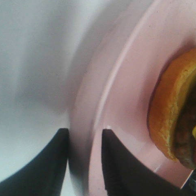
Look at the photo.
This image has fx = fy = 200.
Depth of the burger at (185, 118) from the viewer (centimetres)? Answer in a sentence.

In camera coordinates, the burger at (185, 118) has a depth of 15.0 centimetres.

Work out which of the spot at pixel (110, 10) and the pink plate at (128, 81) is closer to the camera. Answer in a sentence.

Comparing the spot at pixel (110, 10) with the pink plate at (128, 81), the nearer to the camera is the spot at pixel (110, 10).

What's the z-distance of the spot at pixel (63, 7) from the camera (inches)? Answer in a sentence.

The camera is separated from the spot at pixel (63, 7) by 4.2 inches.

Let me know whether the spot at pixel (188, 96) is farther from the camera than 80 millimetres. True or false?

true

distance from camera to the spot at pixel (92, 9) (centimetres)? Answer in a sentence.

The estimated depth of the spot at pixel (92, 9) from the camera is 11.6 centimetres.

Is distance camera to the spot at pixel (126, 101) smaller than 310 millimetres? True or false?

true

